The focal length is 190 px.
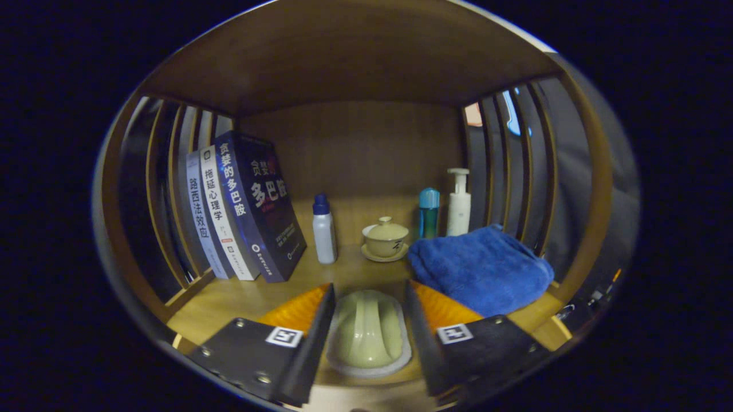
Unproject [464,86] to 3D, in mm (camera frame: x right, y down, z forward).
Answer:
(175, -273, 234)

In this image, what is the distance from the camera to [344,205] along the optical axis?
0.40m

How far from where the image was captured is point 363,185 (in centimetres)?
39.1

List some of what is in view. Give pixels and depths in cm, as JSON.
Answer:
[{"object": "pump bottle", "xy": [458, 203], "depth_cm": 33.0}, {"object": "blue cap", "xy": [322, 207], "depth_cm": 30.8}, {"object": "folded blue towel", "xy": [481, 269], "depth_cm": 19.3}, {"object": "teal bottle", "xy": [428, 213], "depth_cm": 31.6}, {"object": "saucer", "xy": [384, 260], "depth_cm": 31.2}, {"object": "wooden countertop", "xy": [240, 297], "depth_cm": 20.3}]

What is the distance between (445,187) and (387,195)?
14.1 centimetres

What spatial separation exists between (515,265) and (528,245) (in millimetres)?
74

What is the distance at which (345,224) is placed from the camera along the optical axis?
407 millimetres

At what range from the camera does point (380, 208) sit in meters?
0.41

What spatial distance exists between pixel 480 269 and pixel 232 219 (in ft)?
1.14

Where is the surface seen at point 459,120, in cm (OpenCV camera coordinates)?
(21.5, -26.0, 36.4)

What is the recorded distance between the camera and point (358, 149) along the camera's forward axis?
37.1 centimetres

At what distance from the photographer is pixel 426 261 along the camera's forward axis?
0.23 meters

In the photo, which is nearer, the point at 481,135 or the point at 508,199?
the point at 508,199

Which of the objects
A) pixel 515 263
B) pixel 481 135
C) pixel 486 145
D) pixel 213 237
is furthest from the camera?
pixel 481 135

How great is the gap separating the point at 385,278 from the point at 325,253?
0.12 metres

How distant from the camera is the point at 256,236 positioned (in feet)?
0.75

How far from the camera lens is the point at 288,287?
248 mm

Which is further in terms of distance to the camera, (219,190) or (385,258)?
(385,258)
